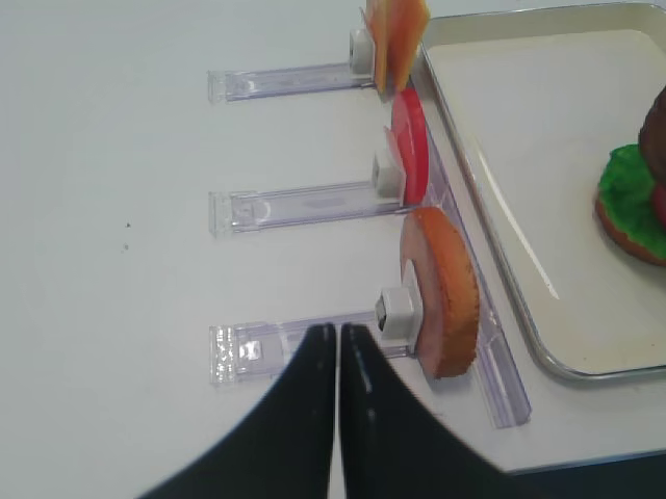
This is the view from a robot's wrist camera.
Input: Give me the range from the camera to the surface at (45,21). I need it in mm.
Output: 564
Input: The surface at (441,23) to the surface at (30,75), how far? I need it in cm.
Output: 41
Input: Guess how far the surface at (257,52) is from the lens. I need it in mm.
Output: 523
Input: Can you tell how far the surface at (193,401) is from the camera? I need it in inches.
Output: 13
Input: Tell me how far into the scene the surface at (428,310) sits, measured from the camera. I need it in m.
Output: 0.28
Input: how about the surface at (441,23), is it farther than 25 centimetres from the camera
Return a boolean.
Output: true
